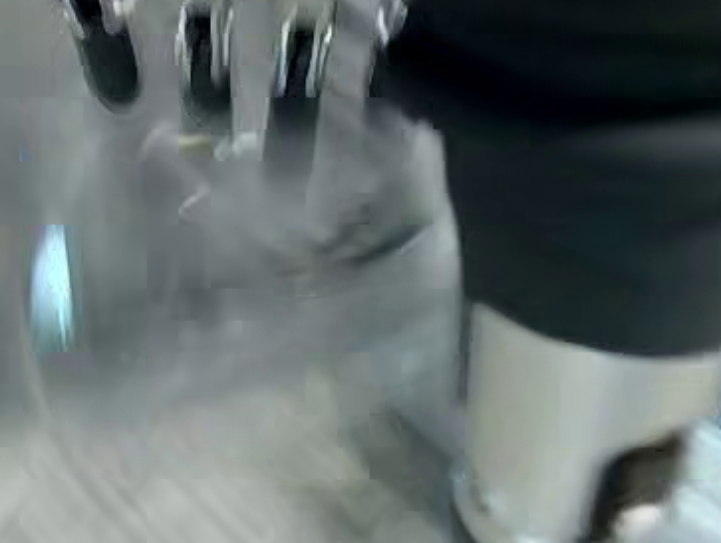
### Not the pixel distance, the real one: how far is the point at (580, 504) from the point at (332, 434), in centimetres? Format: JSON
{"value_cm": 57.0}

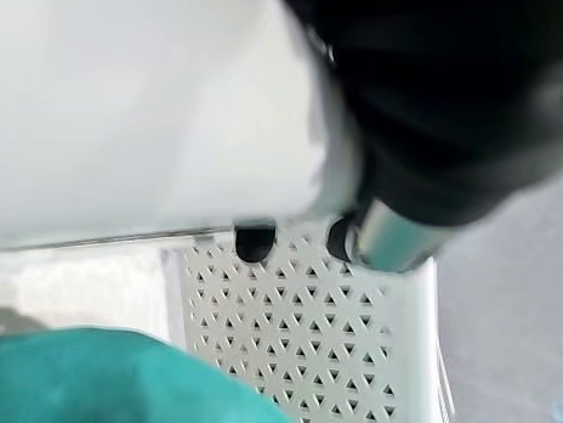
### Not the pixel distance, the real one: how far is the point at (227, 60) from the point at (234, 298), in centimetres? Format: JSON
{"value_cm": 20.4}

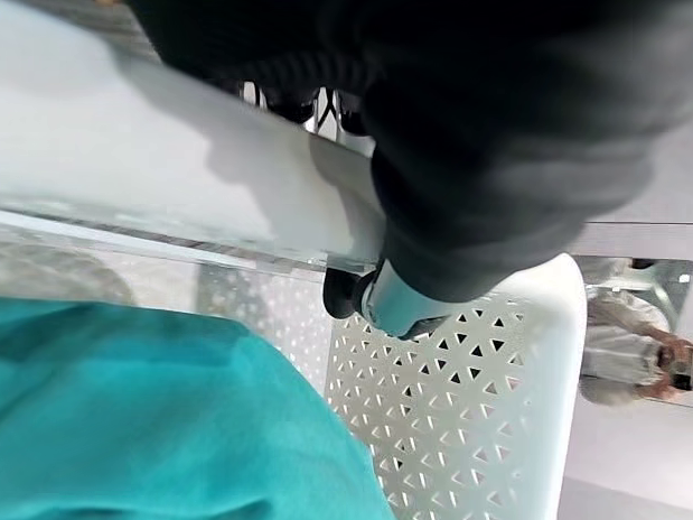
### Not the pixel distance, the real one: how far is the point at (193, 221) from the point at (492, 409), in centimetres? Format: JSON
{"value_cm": 16.3}

